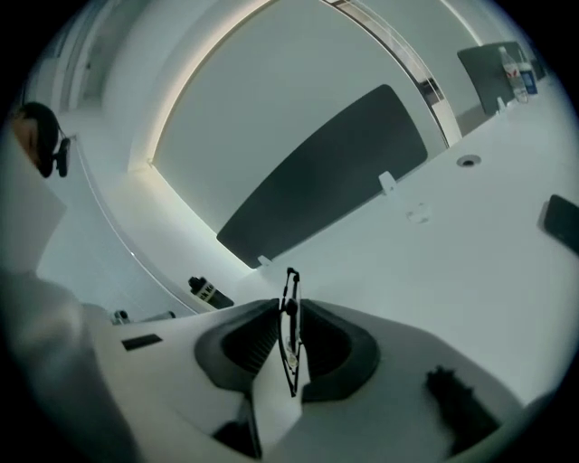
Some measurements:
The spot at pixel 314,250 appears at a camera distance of 41.8 cm.
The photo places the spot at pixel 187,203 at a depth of 71.3 cm.
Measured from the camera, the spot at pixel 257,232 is 50.9 cm away.
